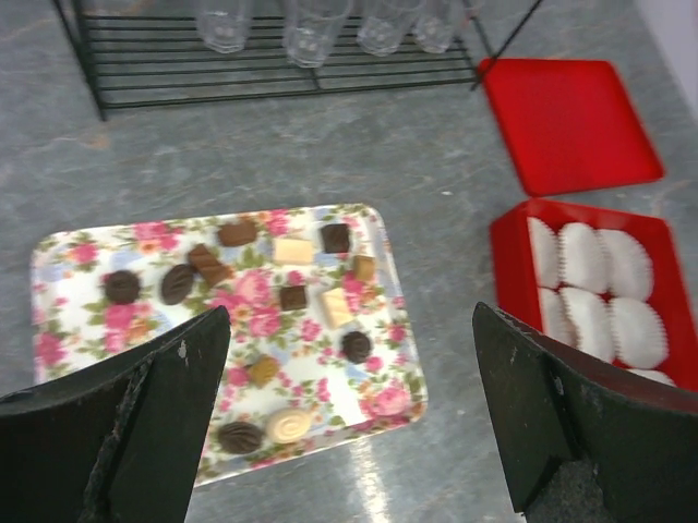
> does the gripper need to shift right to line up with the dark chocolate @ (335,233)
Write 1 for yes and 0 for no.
0
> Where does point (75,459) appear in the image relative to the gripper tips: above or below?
below
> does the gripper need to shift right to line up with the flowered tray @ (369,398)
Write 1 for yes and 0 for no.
1
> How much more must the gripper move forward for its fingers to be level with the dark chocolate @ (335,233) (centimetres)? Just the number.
20.1
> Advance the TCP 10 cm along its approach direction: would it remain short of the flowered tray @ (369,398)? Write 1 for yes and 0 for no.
0
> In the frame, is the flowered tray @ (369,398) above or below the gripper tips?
below
